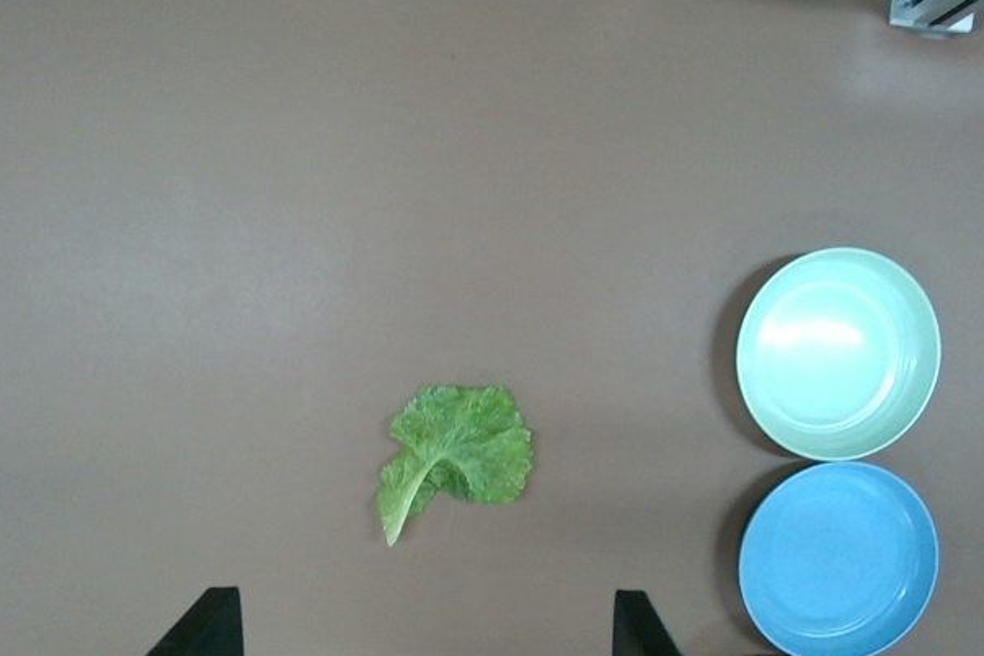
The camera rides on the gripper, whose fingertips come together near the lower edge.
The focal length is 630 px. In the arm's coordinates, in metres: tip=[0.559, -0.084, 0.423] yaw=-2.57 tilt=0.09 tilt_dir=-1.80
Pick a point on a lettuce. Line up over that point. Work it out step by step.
Lettuce: at (454, 454)
Where the gripper would land: (428, 443)
Error right in the picture ≈ 0.023 m
Error up in the picture ≈ -0.010 m
Picture right, in the arm's axes = (cos(yaw), sin(yaw)) = (cos(-2.57), sin(-2.57)) = (-0.841, -0.541)
Picture up, in the arm's axes = (-sin(yaw), cos(yaw)) = (0.541, -0.841)
Move = error right × picture right + error up × picture up = 0.023 × (-0.841, -0.541) + (-0.010) × (0.541, -0.841) = (-0.025, -0.004) m
Goal = tip + move = (0.559, -0.084) + (-0.025, -0.004) = (0.534, -0.088) m
Distance to move = √((-0.025)² + (-0.004)²) = 0.025 m
Already lined up (within 0.02 m)? 0.025 ≥ 0.02, so no
